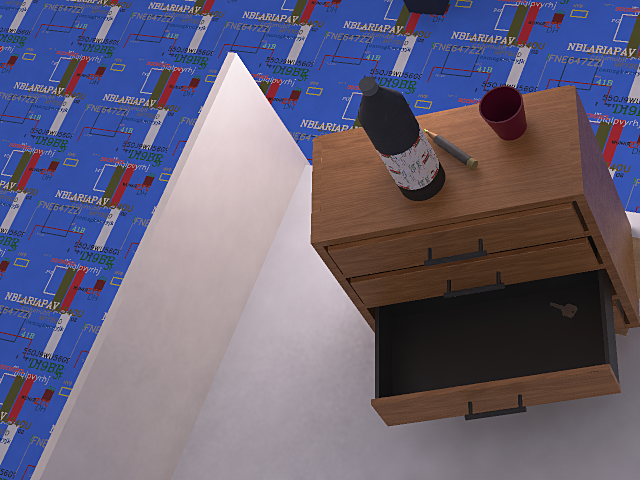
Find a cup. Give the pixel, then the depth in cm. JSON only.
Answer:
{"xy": [504, 112], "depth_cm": 302.0}

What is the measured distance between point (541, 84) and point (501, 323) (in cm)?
148.8

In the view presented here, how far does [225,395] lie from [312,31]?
5.674ft

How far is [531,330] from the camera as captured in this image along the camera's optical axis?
10.529 feet

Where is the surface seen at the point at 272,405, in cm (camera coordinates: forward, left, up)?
(350.9, 10.1, -35.3)

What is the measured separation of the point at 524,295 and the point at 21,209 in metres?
2.231

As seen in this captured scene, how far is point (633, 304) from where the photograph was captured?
3246 mm

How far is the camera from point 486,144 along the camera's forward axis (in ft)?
9.896

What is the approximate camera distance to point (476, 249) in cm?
303.0

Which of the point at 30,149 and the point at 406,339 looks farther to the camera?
the point at 30,149

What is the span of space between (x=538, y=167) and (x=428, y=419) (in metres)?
0.562

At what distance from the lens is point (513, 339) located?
3.213 m

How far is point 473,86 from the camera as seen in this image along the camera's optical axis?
4661 millimetres

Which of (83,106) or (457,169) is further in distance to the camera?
(83,106)

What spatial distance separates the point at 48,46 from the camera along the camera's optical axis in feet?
17.611

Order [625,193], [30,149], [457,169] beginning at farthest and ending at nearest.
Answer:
1. [30,149]
2. [625,193]
3. [457,169]

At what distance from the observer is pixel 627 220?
337.9 cm

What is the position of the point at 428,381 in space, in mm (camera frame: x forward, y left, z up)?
(3233, -213, -278)
